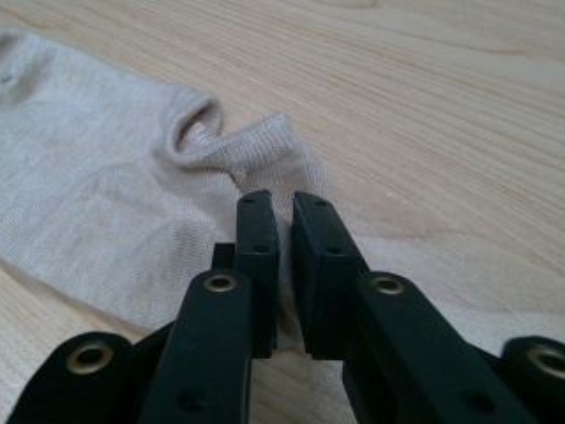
Q: At what distance from the camera does the point at (419, 66) appear?
A. 161 millimeters B. 81 millimeters
A: A.
Q: Find the depth of the point at (352, 85).
A. 302 millimeters B. 154 millimeters
A: B.
Q: Is the point at (431, 239) less than 50 millimeters out from the lens?
A. No B. Yes
A: A.
